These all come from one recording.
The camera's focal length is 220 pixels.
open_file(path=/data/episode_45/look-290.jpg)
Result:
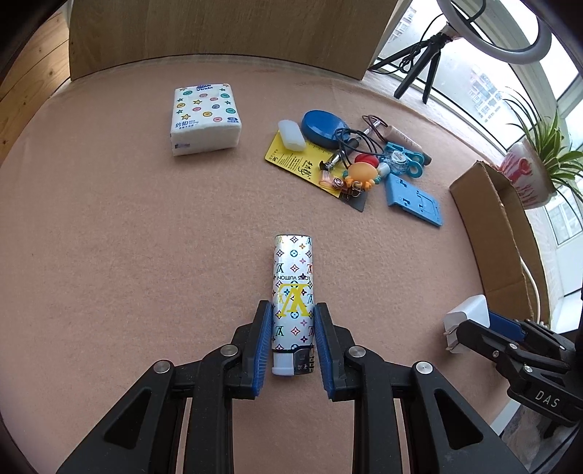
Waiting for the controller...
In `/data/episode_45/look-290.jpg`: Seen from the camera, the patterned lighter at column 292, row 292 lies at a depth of 12.1 cm.
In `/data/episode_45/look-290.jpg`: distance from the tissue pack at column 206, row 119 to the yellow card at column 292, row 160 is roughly 8.1 cm
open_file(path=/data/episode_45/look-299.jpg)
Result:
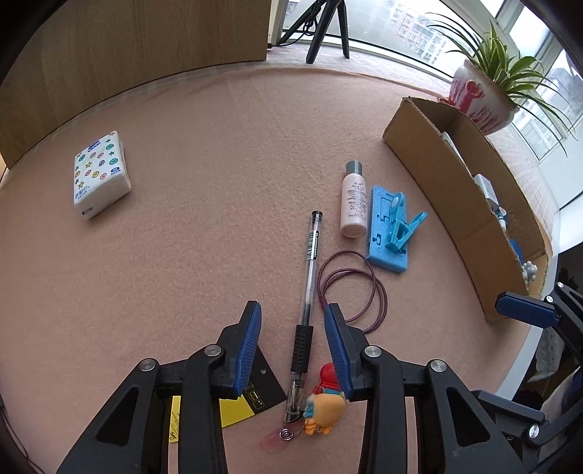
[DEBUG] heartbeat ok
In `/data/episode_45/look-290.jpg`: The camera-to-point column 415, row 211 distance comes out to 19.8 cm.
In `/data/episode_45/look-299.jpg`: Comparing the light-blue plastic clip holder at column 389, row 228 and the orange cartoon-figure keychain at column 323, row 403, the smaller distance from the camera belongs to the orange cartoon-figure keychain.
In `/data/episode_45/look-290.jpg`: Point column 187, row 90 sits 15.4 cm from the camera.
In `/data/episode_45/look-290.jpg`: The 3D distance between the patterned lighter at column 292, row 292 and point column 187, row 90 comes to 19.7 cm.
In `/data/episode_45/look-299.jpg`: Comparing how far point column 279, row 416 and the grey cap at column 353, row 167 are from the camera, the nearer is point column 279, row 416.
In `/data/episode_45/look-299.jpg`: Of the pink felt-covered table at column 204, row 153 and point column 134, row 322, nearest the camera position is point column 134, row 322.
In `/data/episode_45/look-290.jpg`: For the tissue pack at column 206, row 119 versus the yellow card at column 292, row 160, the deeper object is the yellow card.
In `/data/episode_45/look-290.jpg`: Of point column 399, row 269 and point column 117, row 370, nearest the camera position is point column 117, row 370.
